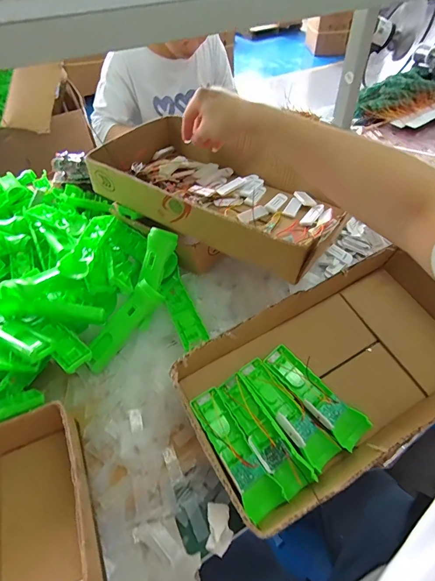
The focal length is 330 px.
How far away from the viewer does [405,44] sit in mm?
1547

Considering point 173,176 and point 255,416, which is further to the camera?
point 173,176

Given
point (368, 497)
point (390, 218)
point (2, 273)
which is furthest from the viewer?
point (2, 273)

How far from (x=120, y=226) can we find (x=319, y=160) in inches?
14.65

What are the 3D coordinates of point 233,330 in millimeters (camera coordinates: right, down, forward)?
(23, 56, 464)

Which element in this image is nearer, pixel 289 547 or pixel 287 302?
pixel 287 302

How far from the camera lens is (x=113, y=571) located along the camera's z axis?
38.2cm

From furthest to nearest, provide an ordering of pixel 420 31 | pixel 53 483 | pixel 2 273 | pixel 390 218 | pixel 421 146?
1. pixel 420 31
2. pixel 421 146
3. pixel 2 273
4. pixel 53 483
5. pixel 390 218

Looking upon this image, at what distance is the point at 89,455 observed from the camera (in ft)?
1.476

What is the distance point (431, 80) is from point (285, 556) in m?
1.631

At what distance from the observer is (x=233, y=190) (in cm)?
58.9

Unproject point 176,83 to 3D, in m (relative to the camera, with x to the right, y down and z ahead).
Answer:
(-0.135, -0.674, 1.084)

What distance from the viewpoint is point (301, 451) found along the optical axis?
0.424m

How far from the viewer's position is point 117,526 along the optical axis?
1.325ft

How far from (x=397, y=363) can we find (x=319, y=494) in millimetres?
240

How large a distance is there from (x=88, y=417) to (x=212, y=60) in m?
1.142

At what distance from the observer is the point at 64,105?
1.756m

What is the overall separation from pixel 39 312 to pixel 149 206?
0.756 ft

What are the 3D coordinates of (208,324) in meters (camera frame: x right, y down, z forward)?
(-0.015, 0.055, 0.529)

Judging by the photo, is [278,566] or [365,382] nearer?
[365,382]

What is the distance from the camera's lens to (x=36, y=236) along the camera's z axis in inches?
26.67

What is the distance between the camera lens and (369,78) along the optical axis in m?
1.696

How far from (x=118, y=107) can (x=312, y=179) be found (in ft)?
2.907
